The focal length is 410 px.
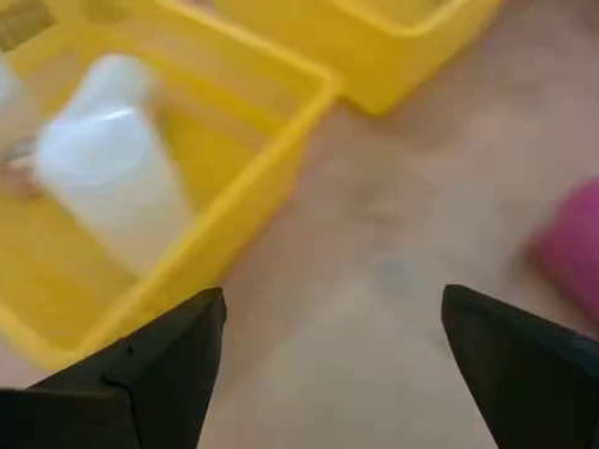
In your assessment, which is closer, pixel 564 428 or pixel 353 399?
pixel 564 428

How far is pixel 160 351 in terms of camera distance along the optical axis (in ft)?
0.224

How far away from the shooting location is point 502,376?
8.1 cm

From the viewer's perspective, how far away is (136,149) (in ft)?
0.401

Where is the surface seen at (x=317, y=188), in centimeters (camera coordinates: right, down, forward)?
(0.8, -1.5, 17.3)

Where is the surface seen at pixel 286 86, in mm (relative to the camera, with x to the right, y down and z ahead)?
(-4, -46, 135)

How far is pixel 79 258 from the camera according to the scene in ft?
0.501

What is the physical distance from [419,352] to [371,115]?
0.365 ft

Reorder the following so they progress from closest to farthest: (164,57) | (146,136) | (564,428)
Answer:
(564,428) → (146,136) → (164,57)

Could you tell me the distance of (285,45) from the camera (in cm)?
19.2

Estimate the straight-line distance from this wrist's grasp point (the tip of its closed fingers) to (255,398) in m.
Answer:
0.049

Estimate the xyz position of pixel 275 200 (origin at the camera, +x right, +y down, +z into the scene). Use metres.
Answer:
(-0.009, -0.009, 0.157)

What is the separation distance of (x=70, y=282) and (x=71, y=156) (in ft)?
0.178

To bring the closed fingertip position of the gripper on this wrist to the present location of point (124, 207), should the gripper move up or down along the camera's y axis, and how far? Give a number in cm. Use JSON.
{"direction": "up", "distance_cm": 2.5}

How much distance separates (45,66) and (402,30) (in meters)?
0.167

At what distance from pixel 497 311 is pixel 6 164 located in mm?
182

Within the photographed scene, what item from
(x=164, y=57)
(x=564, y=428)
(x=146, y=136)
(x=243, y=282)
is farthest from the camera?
(x=164, y=57)

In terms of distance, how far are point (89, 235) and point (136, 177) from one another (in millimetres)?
52

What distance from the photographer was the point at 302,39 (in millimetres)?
178

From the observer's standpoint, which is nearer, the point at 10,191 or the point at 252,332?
the point at 252,332

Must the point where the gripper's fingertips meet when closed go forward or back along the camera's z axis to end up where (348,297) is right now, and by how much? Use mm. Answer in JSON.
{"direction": "forward", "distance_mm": 39}

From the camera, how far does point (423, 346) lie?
14.0cm

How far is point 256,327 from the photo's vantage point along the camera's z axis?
0.142m

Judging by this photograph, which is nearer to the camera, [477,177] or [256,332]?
[256,332]

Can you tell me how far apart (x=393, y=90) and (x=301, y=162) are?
5.0cm

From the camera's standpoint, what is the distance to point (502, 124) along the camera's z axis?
0.649 ft

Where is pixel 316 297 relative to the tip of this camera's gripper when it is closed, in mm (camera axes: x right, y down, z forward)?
(-4, 7, 39)
